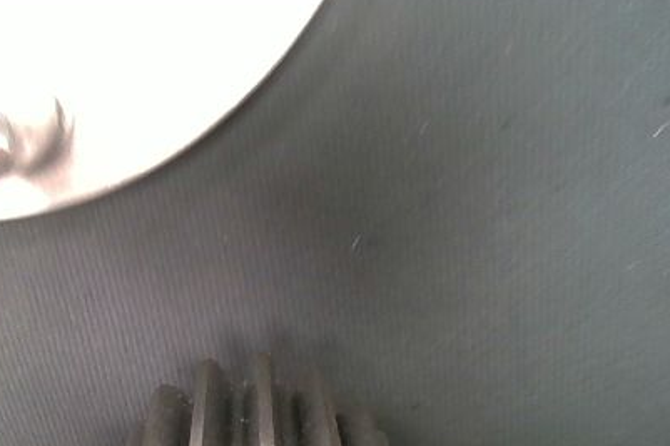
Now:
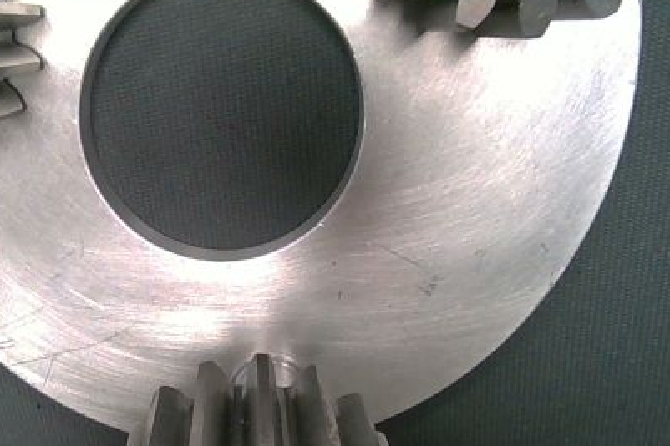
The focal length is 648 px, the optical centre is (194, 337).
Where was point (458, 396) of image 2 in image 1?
[288, 119]
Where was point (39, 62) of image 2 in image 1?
out of view
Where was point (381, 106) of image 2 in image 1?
out of view
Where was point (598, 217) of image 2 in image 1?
out of view
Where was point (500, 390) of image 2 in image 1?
[343, 102]
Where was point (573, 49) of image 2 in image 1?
out of view
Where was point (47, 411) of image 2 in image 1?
out of view
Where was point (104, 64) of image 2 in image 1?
out of view
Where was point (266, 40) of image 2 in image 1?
out of view
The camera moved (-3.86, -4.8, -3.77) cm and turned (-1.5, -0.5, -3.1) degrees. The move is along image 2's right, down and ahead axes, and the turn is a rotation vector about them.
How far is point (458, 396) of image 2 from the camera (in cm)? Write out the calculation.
In image 1: (288, 119)
Lens distortion: small
With the camera's turn undone = (288, 119) rotated by (1.5, 0.5, 3.1) degrees = (307, 105)
Parallax in y = 105 - 396 = -291 px
Pixels from centre = 105 - 337 = -232 px
Depth = (focal length × move down - pixels from centre × move ahead) / parallax = (648 × (-4.8) - (-232) × (-3.77)) / (-291) = (-3110.4 - 874.64) / (-291) = -3985.04 / (-291) = 13.7 cm
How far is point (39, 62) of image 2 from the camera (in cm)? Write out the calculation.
In image 1: out of view, so can't triangulate
Depth ≈ 10.7 cm
